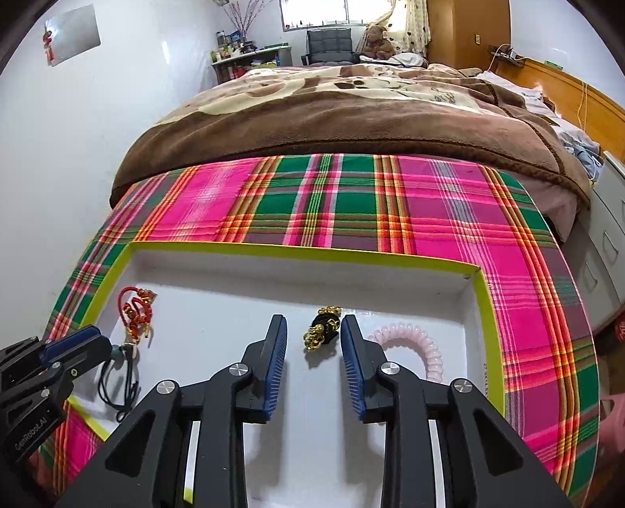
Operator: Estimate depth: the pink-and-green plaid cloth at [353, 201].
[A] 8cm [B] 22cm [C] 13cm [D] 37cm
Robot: [B]
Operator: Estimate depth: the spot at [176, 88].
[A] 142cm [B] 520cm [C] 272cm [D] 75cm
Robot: [A]
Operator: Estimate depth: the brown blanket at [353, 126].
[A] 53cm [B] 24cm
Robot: [A]
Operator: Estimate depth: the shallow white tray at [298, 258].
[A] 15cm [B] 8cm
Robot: [A]
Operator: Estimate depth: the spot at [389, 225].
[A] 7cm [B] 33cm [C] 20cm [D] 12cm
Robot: [C]
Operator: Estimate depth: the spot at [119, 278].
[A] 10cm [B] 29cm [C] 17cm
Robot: [C]
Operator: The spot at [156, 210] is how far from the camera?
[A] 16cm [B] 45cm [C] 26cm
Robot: [C]
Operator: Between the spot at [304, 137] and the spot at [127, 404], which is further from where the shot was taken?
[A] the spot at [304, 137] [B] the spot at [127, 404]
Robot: [A]
